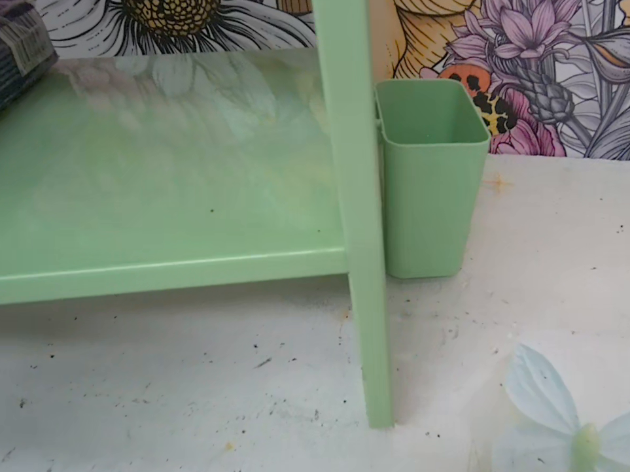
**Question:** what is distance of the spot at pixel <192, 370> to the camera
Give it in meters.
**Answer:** roughly 0.280 metres

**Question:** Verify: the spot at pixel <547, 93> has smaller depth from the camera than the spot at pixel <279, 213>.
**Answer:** no

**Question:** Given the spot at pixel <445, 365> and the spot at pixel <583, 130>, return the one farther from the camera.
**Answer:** the spot at pixel <583, 130>

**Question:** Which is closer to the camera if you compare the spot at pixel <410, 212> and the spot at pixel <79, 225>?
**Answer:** the spot at pixel <79, 225>

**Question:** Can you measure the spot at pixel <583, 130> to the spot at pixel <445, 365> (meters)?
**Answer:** roughly 0.305 metres

